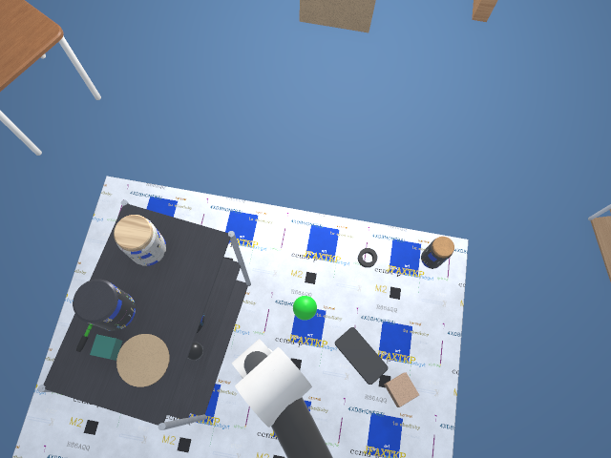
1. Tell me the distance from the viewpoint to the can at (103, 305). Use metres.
0.83 metres
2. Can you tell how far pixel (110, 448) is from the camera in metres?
1.27 metres
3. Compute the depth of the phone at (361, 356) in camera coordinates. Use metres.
1.36 metres
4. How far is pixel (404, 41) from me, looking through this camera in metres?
2.58 metres
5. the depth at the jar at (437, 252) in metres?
1.34 metres
